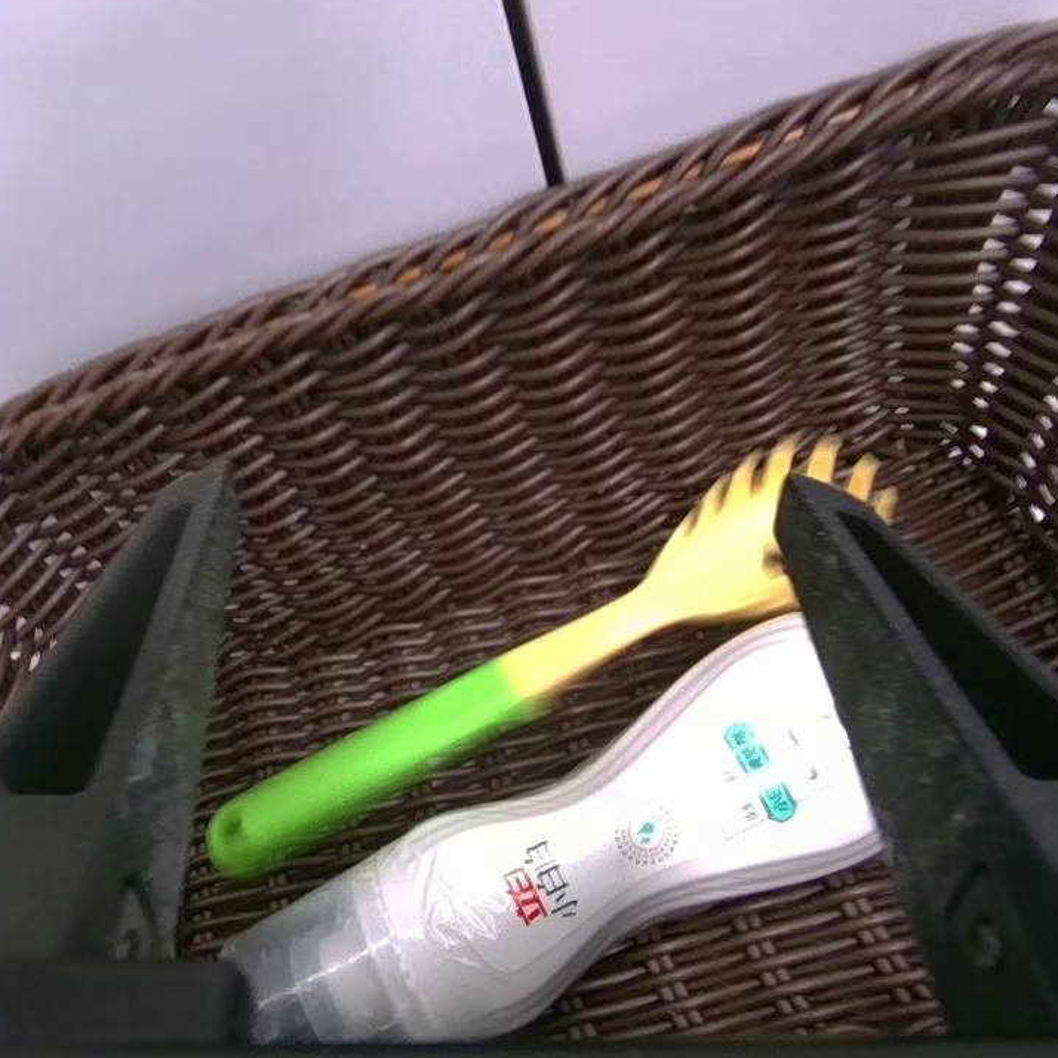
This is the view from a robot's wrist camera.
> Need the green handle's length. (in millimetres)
approx. 87 mm
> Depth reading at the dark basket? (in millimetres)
approx. 206 mm
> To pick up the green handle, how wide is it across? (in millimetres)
approx. 18 mm
